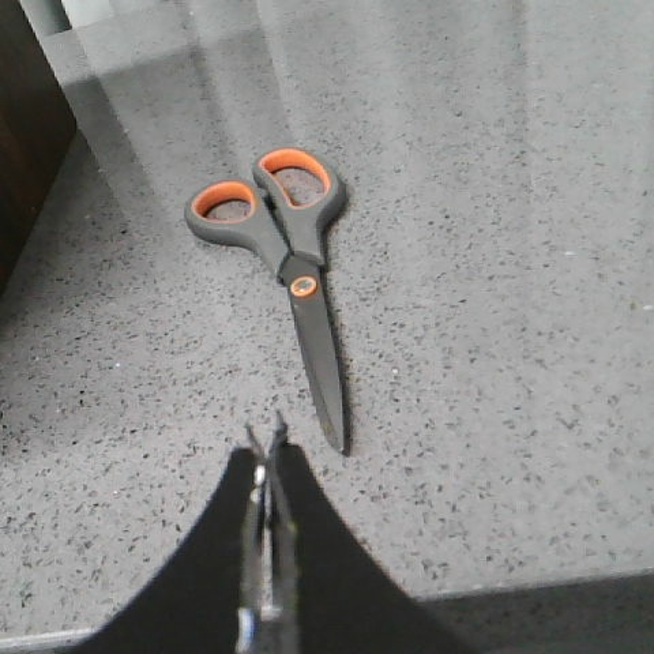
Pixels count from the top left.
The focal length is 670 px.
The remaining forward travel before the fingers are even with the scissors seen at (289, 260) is 18.4 cm.
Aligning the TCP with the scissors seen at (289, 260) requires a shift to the right.
